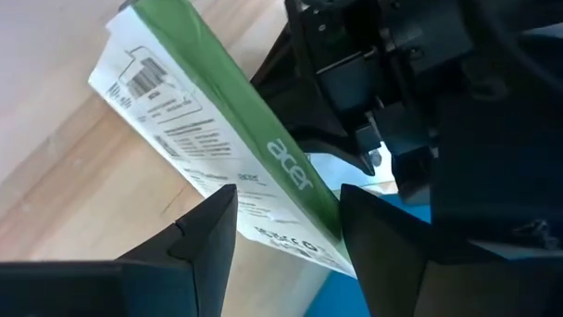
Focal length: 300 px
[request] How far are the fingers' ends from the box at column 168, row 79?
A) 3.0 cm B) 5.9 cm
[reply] B
